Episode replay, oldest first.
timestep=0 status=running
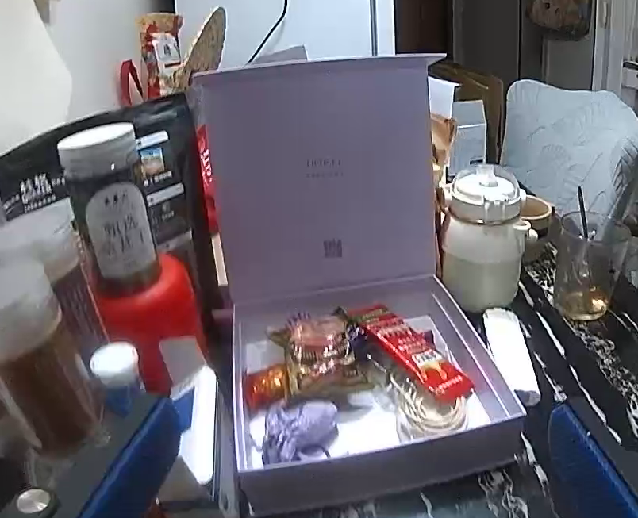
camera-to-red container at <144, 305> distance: 345 millimeters
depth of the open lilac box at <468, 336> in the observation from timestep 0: 437 millimeters
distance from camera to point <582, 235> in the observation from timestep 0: 488 millimeters
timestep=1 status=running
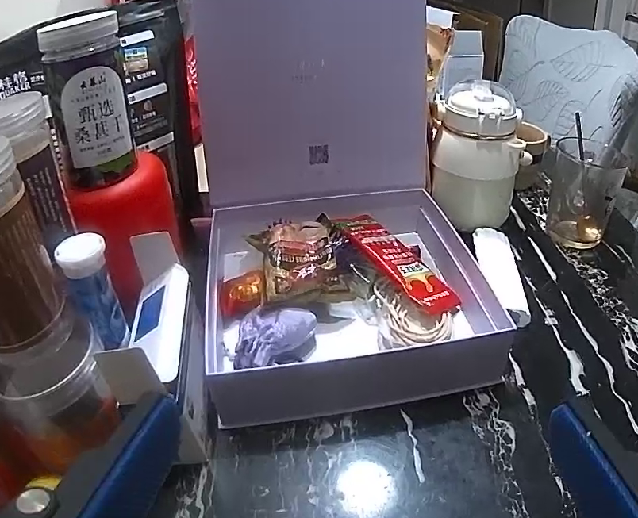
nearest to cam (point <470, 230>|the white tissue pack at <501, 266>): The white tissue pack at <501, 266>
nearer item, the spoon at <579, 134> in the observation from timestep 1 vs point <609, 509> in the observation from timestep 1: Point <609, 509> in the observation from timestep 1
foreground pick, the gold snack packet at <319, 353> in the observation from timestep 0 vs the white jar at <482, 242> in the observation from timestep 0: The gold snack packet
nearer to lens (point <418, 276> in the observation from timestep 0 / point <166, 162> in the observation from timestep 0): Point <166, 162> in the observation from timestep 0
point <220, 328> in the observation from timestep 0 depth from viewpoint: 533 millimeters
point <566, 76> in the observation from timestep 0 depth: 2095 millimeters
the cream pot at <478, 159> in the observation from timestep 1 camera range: 464 millimeters
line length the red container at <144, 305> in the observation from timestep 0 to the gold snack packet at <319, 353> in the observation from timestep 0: 154 millimeters
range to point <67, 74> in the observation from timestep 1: 269 millimeters
